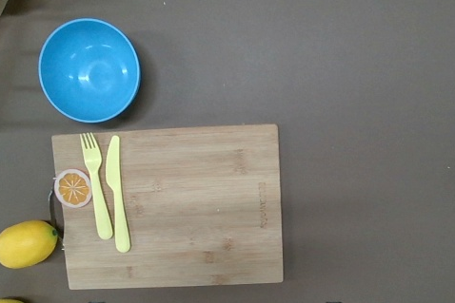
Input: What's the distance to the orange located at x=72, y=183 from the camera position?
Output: 0.539 m
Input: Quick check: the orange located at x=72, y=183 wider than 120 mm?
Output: No
